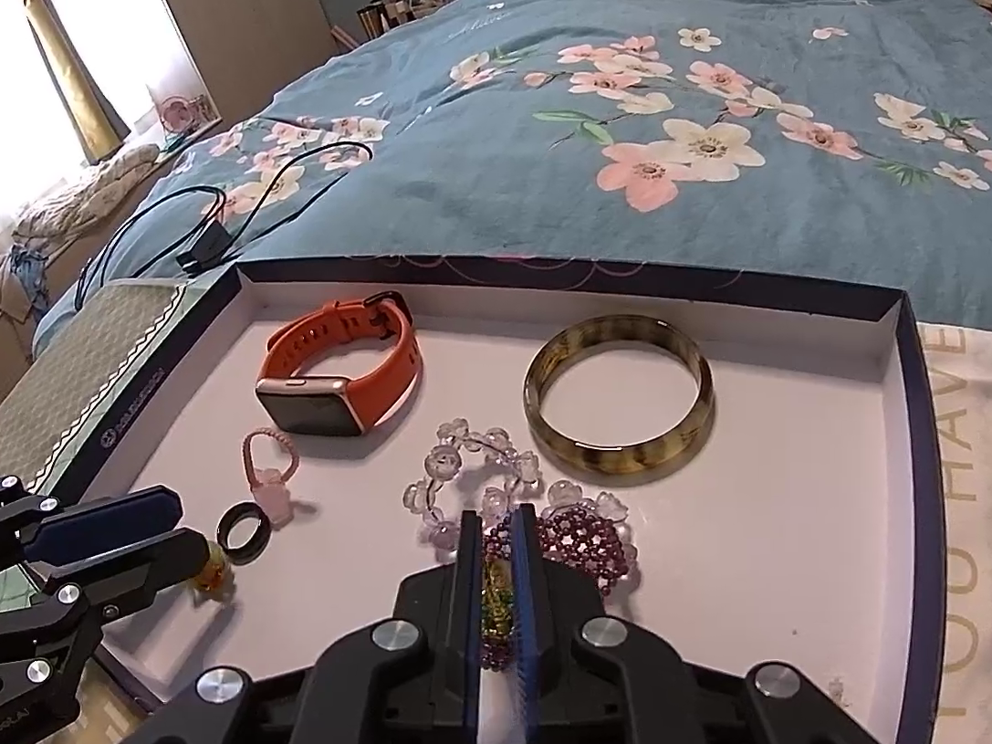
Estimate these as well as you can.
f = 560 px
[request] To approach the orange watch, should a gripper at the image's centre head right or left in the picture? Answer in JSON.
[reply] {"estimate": "left"}
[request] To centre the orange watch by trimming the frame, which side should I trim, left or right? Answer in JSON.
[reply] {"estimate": "right"}
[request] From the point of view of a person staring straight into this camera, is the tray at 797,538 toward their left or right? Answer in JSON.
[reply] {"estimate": "left"}
